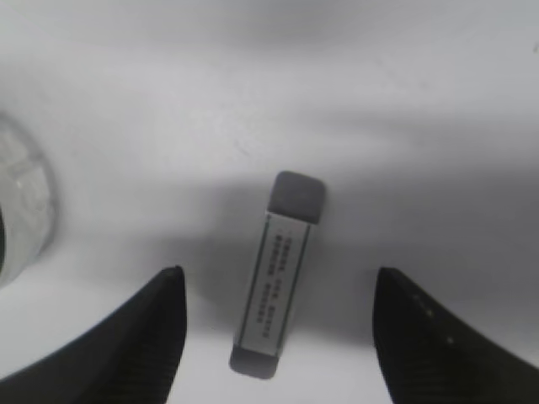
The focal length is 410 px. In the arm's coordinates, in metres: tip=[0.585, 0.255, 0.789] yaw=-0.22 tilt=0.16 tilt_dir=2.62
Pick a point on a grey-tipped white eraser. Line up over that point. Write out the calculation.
Grey-tipped white eraser: at (278, 282)
Going straight down, the gripper lands at: (280, 300)
Error right in the image ≈ 0.000 m
Error up in the image ≈ 0.006 m
Image right, in the arm's axes = (cos(yaw), sin(yaw)) = (cos(-0.22), sin(-0.22)) = (0.976, -0.218)
Image up, in the arm's axes = (-sin(yaw), cos(yaw)) = (0.218, 0.976)
Move = error right * image right + error up * image up = 0.000 * (0.976, -0.218) + 0.006 * (0.218, 0.976) = (0.001, 0.006) m
New position = tip + move = (0.585, 0.255) + (0.001, 0.006) = (0.586, 0.261) m
Length of the move = sqrt(0.001^2 + 0.006^2) = 0.006 m
Lined up before moving (within 0.02 m)? 0.006 < 0.02, so yes
